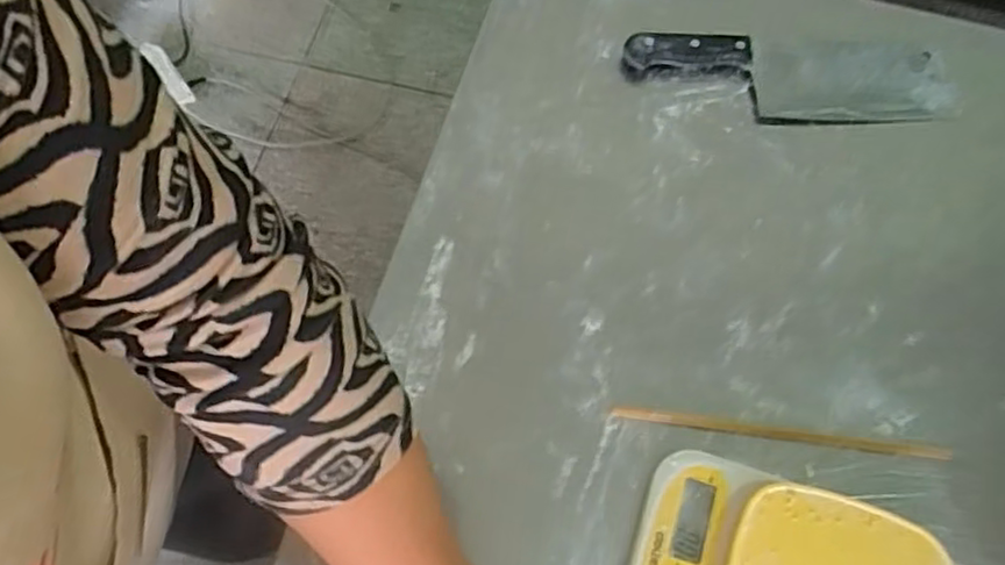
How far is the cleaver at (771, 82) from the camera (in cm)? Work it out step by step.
Edge pixels: (623, 73), (955, 90)
True size ~ 28.9 cm
Size in the image = sqrt((955 - 623)**2 + (90 - 73)**2) = 332 px
Focal length ~ 770 px
Distance = focal length * true size / size in the image = 770 * 28.9 / 332 = 67.0 cm
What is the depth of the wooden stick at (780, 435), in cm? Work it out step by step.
Edge pixels: (610, 410), (952, 455)
True size ~ 24.3 cm
Size in the image = sqrt((952 - 610)**2 + (455 - 410)**2) = 345 px
Distance = focal length * true size / size in the image = 770 * 24.3 / 345 = 54.2 cm
